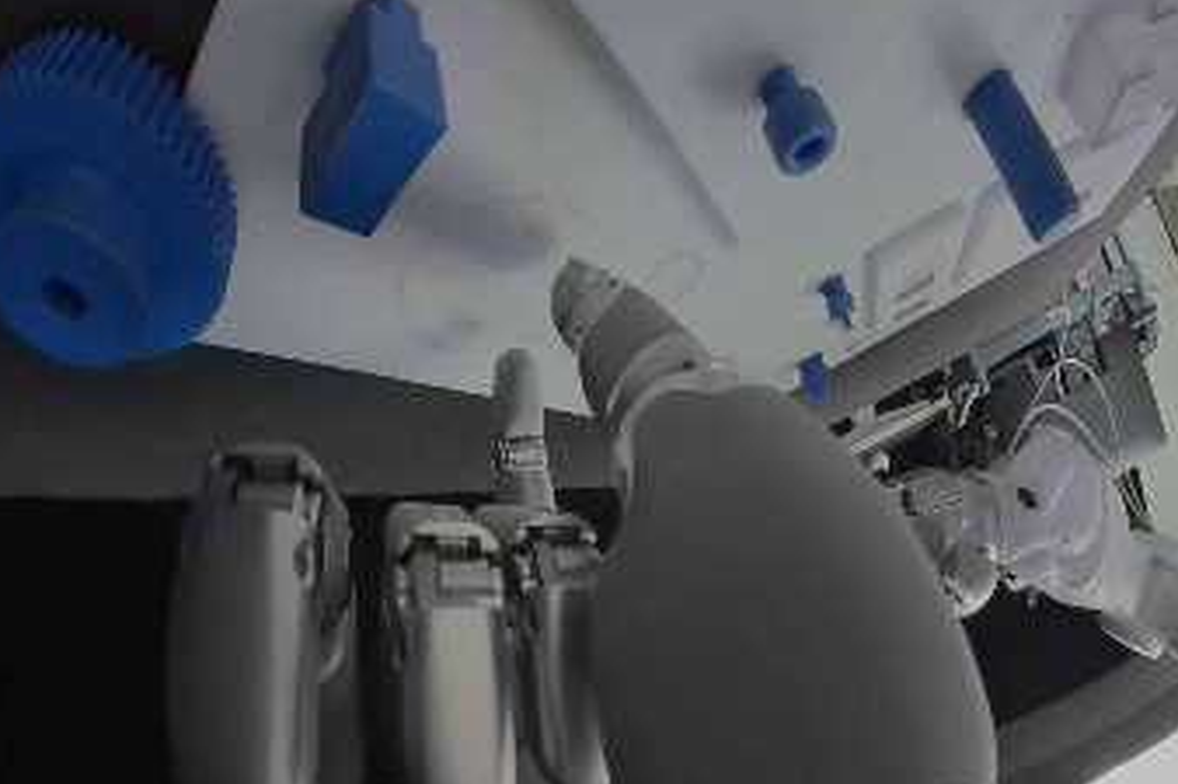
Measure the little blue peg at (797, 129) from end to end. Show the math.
Physical span: about 1.7 cm
Edge pixels: (769, 71), (815, 164)
Apparent span = sqrt((815 - 769)^2 + (164 - 71)^2) = 104 px
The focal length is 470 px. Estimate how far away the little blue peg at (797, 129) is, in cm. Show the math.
Depth = focal length * physical span / apparent span = 470 * 1.7 / 104 = 7.7 cm
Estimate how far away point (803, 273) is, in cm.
19.0
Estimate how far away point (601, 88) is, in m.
0.084
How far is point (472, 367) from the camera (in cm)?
16.6
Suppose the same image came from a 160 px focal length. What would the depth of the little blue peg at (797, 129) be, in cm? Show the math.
Depth = focal length * physical span / apparent span = 160 * 1.7 / 104 = 2.6 cm
